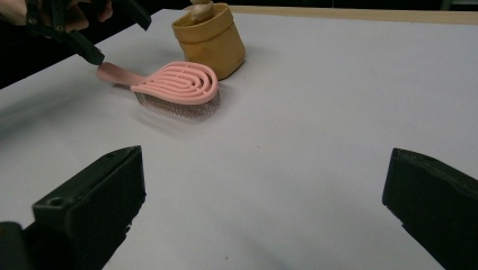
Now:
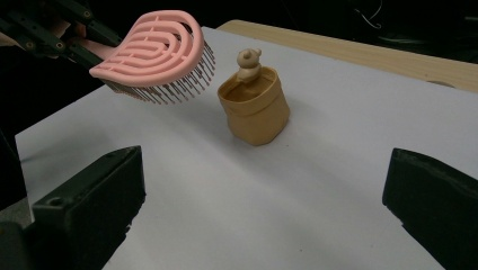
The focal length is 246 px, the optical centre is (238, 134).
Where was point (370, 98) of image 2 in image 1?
[319, 37]
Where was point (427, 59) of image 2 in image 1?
[369, 11]
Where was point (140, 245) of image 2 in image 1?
hidden
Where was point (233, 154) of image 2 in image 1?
hidden
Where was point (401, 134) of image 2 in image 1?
[347, 57]
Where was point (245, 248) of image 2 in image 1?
[202, 158]
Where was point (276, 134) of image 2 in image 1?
[233, 70]
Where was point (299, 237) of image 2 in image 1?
[255, 141]
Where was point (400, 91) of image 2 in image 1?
[345, 29]
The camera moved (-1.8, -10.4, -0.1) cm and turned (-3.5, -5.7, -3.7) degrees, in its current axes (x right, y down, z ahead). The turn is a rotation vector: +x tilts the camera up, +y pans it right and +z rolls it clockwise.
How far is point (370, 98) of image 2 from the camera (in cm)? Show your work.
Same point in image 1: (319, 37)
Lens distortion: small
With the camera's turn undone = (319, 37) rotated by (3.5, 5.7, 3.7) degrees = (357, 21)
Disparity in y = 21 − 98 = -77 px
Pixels from centre = 21 − 134 = -113 px
Depth = (focal length × move down − pixels from centre × move ahead) / disparity = (246 × (-10.4) − (-113) × (-0.1)) / (-77) = (-2558.4 − 11.3) / (-77) = -2569.7 / (-77) = 33.4 cm
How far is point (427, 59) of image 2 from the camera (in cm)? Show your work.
Same point in image 1: (369, 11)
Lens distortion: small
With the camera's turn undone = (369, 11) rotated by (3.5, 5.7, 3.7) degrees = (417, -7)
Disparity in y = -7 − 59 = -66 px
Pixels from centre = -7 − 134 = -141 px
Depth = (focal length × move down − pixels from centre × move ahead) / disparity = (246 × (-10.4) − (-141) × (-0.1)) / (-66) = (-2558.4 − 14.1) / (-66) = -2572.5 / (-66) = 39.0 cm
